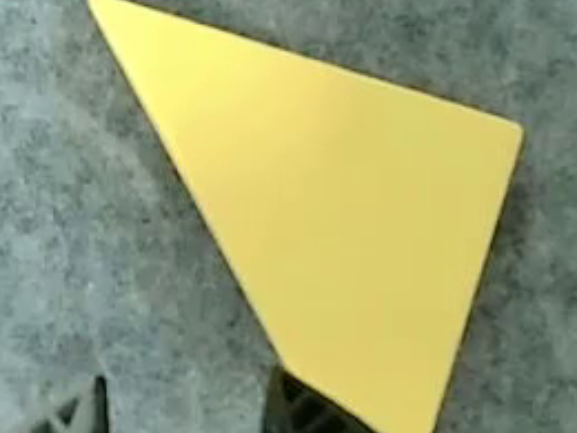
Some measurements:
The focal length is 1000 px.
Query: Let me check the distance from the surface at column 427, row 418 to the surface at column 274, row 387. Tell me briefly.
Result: Close to 40 millimeters.
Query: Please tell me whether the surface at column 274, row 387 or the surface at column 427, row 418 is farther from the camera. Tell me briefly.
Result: It would be the surface at column 427, row 418.
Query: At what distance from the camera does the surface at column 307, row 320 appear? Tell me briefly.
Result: Its depth is about 155 millimeters.
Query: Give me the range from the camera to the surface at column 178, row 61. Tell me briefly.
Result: About 153 millimeters.
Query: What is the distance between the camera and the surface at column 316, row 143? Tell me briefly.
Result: It's about 154 millimeters away.
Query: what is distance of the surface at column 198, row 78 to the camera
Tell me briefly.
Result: Estimated at 153 millimeters.
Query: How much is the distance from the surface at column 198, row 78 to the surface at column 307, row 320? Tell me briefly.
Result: I get 41 millimeters.
